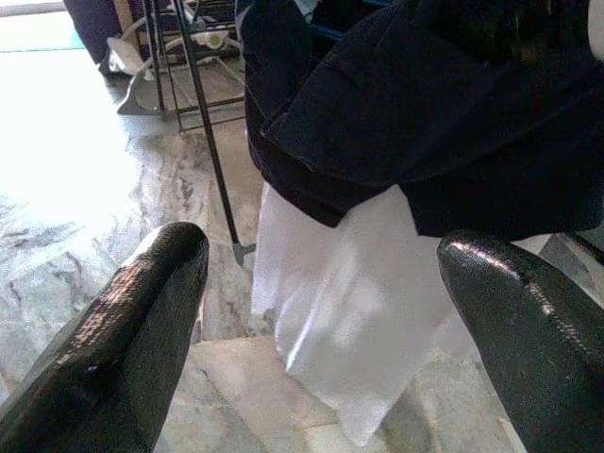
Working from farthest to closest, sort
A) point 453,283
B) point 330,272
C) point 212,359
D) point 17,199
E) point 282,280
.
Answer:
1. point 17,199
2. point 212,359
3. point 282,280
4. point 330,272
5. point 453,283

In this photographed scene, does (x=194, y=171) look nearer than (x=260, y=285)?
No

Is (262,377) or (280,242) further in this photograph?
(262,377)

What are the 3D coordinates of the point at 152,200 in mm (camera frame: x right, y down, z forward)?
(-461, -71, 1158)

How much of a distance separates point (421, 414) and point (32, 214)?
44.58 inches

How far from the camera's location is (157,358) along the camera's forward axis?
0.07m

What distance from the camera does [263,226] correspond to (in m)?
0.65

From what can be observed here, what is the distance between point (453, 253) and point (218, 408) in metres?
0.79

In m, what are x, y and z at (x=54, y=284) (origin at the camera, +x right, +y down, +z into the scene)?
(-0.610, 0.147, 0.932)

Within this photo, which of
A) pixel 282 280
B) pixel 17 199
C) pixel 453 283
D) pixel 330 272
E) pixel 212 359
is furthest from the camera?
pixel 17 199

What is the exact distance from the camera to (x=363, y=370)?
2.167ft

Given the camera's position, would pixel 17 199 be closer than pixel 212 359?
No

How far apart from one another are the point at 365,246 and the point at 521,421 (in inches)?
16.40

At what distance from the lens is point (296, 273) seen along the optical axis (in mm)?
657

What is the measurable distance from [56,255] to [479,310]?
113.8cm

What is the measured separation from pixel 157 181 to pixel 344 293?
867 mm

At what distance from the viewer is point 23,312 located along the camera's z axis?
877mm

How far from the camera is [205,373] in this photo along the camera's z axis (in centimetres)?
81.3

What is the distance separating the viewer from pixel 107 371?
5.6cm

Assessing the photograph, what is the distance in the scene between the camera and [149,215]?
111.2 centimetres

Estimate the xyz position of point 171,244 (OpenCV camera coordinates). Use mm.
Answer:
(-29, 4, 82)

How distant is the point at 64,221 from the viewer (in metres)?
1.08

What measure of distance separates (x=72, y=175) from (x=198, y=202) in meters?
0.43
